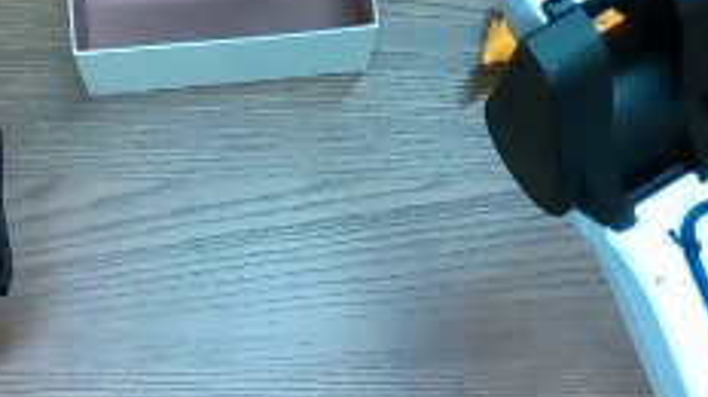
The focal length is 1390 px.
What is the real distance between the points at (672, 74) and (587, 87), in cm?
7.2
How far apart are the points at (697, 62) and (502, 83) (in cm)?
8.2
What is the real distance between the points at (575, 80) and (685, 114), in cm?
8.9
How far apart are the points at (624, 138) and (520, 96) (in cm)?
5.4
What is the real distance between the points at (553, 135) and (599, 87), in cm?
3.0
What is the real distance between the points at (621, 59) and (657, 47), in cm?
1.7
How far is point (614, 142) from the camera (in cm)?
59.3
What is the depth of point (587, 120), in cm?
57.2
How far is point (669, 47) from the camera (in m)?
0.615
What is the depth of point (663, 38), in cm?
61.8
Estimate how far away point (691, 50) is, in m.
0.580
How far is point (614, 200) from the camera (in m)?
0.610
